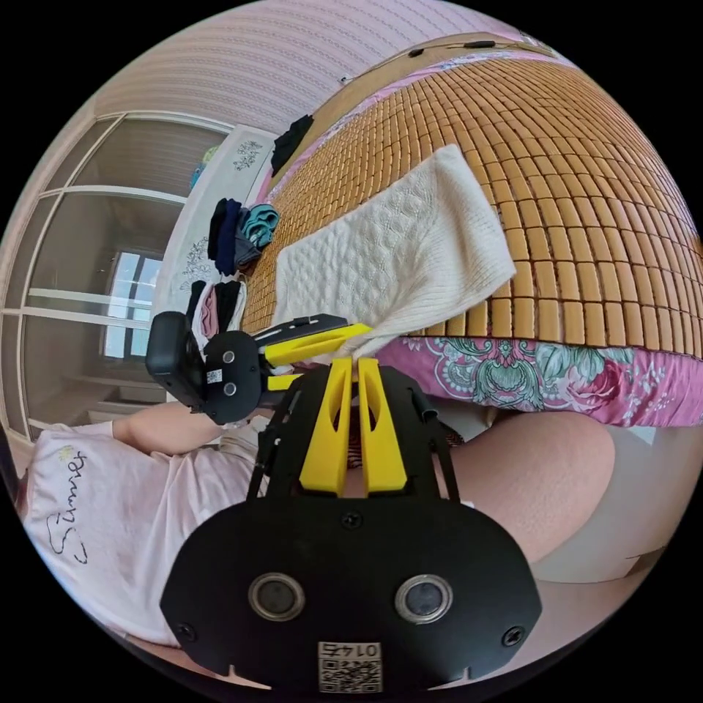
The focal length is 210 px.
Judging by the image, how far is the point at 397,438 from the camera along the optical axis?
72mm

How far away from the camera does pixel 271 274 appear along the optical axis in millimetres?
715

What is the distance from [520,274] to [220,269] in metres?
1.20

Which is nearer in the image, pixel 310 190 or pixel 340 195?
pixel 340 195

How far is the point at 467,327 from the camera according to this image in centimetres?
21.9

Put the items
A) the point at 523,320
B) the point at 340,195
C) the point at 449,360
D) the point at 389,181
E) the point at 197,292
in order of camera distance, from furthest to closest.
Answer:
1. the point at 197,292
2. the point at 340,195
3. the point at 389,181
4. the point at 449,360
5. the point at 523,320

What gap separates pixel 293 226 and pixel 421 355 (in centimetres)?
68.1

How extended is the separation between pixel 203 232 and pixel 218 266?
0.68m

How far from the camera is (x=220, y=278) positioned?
1.26 metres

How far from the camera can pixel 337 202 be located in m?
0.46

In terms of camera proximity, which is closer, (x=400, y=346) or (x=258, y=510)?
(x=258, y=510)

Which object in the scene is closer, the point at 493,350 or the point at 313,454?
the point at 313,454

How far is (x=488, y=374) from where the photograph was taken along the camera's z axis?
8.22 inches

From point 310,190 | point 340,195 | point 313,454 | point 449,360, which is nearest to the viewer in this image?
point 313,454

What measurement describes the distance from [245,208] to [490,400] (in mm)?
1138

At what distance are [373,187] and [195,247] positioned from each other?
4.903 ft

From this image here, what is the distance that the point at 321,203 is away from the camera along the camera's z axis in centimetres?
51.5

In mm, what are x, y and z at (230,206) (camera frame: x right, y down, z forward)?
(-556, -692, 675)

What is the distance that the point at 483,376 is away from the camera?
0.21m

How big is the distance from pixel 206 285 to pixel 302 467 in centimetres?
112.7

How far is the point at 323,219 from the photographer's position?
1.632ft

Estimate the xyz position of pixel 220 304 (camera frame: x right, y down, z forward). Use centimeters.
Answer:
(-64.5, -26.7, 85.9)

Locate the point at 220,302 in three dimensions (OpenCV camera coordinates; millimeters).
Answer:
(-648, -277, 855)
